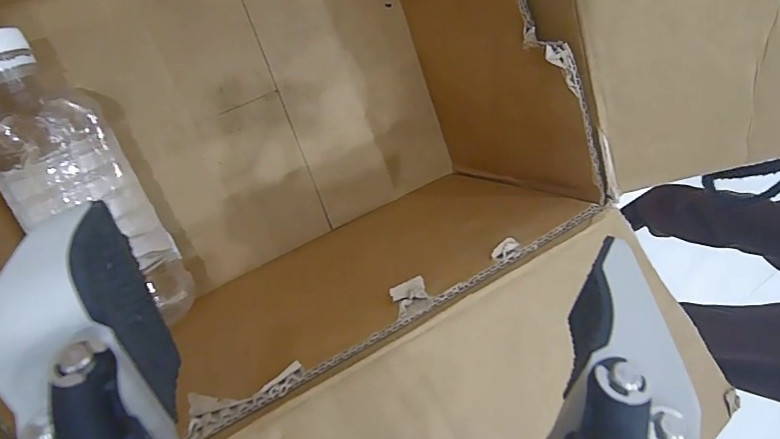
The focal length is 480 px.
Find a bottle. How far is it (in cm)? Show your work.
Position in the image: (47, 149)
Edges: (14, 214), (121, 151)
Apparent size = sqrt((121 - 14)^2 + (214 - 151)^2) = 124 px
Actual size ≈ 6.6 cm
Distance from the camera = focal length * actual size / apparent size = 480 * 6.6 / 124 = 25.5 cm
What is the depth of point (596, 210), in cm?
25.5
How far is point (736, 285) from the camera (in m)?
1.485
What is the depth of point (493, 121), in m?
0.315
